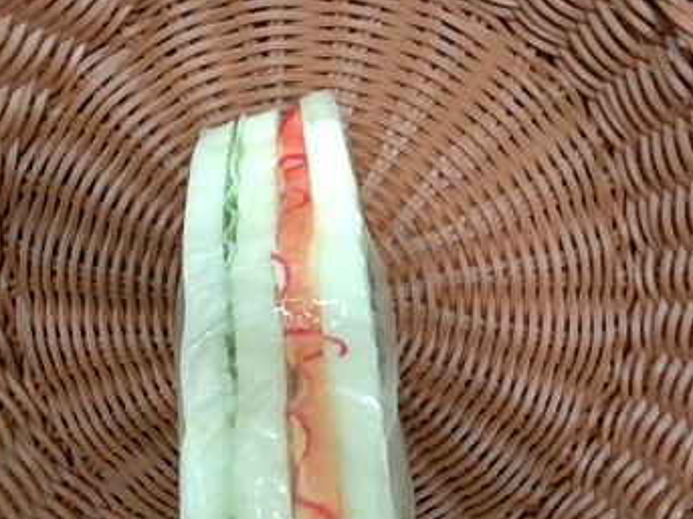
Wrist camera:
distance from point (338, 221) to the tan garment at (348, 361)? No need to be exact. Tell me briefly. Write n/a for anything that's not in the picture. n/a
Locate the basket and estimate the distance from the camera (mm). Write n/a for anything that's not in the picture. (597, 263), 264 millimeters
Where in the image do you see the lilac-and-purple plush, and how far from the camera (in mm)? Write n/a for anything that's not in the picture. n/a
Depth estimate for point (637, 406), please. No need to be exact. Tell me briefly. The distance from the camera to point (637, 406) is 263 millimeters.
